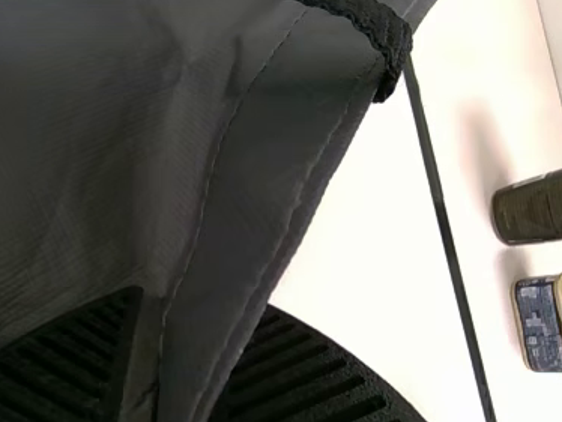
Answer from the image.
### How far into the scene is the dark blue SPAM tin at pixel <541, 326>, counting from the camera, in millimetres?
About 579 millimetres

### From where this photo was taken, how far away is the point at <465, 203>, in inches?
About 22.9 inches

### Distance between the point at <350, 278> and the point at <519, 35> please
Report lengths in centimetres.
About 43.1 centimetres

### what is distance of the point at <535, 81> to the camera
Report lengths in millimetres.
About 726 millimetres

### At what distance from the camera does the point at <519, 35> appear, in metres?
About 0.724 metres

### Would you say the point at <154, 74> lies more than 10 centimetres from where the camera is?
Yes

